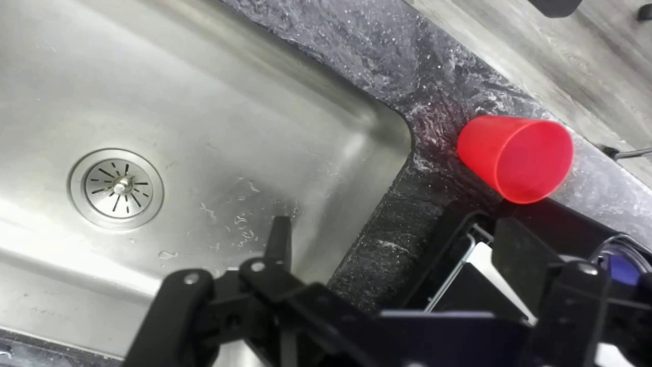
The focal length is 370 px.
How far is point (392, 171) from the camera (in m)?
0.435
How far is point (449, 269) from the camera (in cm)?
38.5
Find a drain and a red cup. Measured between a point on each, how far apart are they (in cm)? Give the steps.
Drain: pixel (116, 185), depth ~ 50.6 cm
Red cup: pixel (521, 164), depth ~ 35.9 cm
Gap across the image ~ 47.1 cm
Depth gap = 50.6 - 35.9 = 14.7 cm
Total distance = sqrt(gap across the image**2 + depth gap**2) = sqrt(47.1**2 + 14.7**2) = 49.3 cm
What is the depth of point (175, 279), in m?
0.105
